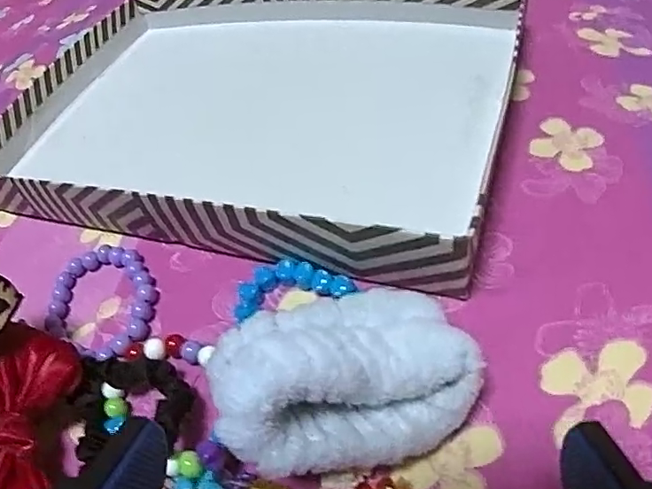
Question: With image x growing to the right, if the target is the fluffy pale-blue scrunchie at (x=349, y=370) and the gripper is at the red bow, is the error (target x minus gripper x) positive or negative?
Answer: positive

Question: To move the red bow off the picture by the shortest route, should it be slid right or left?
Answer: left

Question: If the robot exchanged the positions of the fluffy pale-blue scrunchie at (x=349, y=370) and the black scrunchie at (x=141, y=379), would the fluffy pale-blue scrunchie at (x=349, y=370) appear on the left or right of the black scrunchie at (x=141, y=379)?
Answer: left

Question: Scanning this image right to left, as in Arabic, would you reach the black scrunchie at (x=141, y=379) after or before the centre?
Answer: after

